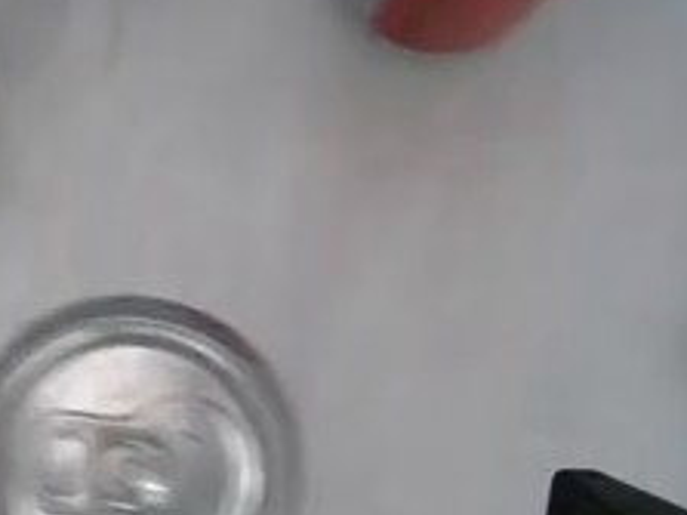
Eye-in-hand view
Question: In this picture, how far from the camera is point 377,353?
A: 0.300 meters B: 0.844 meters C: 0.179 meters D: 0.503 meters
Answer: A

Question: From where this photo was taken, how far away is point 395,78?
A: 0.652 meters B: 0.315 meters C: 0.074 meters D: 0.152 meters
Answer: B

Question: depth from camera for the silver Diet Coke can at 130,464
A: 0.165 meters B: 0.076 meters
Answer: A

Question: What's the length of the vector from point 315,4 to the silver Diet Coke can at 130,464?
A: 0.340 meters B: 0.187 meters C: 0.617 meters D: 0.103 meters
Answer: B

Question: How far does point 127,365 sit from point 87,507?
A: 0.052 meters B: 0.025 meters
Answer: B

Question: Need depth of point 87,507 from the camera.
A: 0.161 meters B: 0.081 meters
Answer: A

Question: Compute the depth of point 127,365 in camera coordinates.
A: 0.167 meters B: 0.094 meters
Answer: A

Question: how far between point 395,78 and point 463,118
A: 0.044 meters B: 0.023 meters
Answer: B

